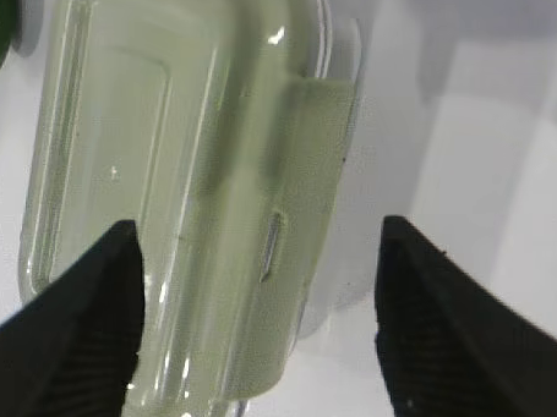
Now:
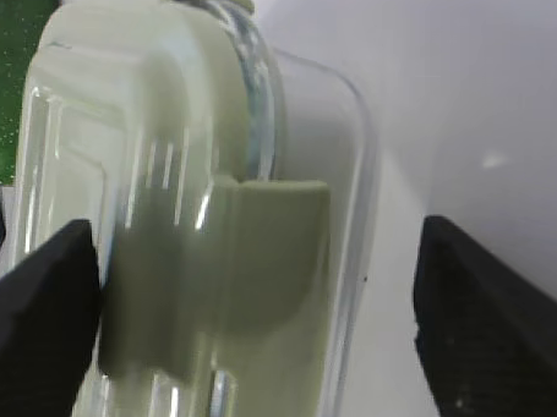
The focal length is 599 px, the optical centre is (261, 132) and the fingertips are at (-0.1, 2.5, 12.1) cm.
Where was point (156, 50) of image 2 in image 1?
out of view
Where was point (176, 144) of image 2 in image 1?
[252, 48]
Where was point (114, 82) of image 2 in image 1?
out of view
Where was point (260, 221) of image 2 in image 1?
[313, 106]
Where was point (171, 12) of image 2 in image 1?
out of view
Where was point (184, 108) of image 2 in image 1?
[260, 20]
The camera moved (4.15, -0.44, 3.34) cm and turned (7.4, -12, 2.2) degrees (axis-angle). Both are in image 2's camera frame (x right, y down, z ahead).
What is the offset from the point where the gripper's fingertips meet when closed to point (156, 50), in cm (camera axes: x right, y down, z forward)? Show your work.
In image 1: out of view, so can't triangulate
Depth by eye ≈ 10.8 cm
Right of the camera = (x − centre x) × depth / focal length = (156 − 261) × 10.8 / 599 = -1.9 cm
Down from the camera = (y − centre y) × depth / focal length = (50 − 132) × 10.8 / 599 = -1.5 cm
From the fingertips = (right, down, depth) − fingertips = (-1.9, -1.5, 10.8) − (-0.1, 2.5, 12.1) = (-1.8, -4.0, -1.3) cm
Between the fingers? no
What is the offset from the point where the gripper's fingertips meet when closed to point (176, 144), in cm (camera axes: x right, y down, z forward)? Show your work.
In image 1: (252, 48)
Lens distortion: small
Corrected for the turn = (252, 48) rotated by (-7.4, 12, -2.2) degrees = (377, 123)
Parallax in x = 377 − 176 = 201 px
Pixels from centre = 377 − 261 = 116 px
Depth = (focal length × move right − pixels from centre × move ahead) / parallax = (599 × 4.15 − 116 × 3.34) / 201 = (2485.85 − 387.44) / 201 = 2098.41 / 201 = 10.4 cm
Right of the camera = (x − centre x) × depth / focal length = (176 − 261) × 10.4 / 599 = -1.5 cm
Down from the camera = (y − centre y) × depth / focal length = (144 − 132) × 10.4 / 599 = 0.2 cm
From the fingertips = (right, down, depth) − fingertips = (-1.5, 0.2, 10.4) − (-0.1, 2.5, 12.1) = (-1.4, -2.3, -1.7) cm
Between the fingers? no
